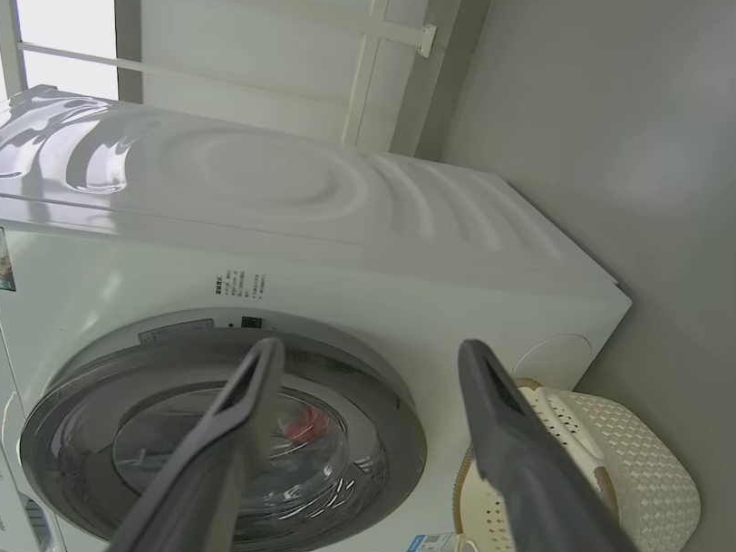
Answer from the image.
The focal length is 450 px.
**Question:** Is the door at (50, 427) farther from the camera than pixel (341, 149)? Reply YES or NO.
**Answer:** NO

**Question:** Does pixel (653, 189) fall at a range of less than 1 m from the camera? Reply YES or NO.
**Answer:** YES

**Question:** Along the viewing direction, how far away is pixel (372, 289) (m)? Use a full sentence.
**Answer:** Pixel (372, 289) has a depth from the camera of 0.449 m.

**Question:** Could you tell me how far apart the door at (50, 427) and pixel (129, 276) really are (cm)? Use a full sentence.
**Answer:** Between the door at (50, 427) and pixel (129, 276), the distance is 17.9 cm.

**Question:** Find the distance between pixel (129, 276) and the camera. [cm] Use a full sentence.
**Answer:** Pixel (129, 276) has a depth from the camera of 39.9 cm.

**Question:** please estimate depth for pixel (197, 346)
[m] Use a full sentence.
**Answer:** The distance between the lens and pixel (197, 346) is 0.400 m.

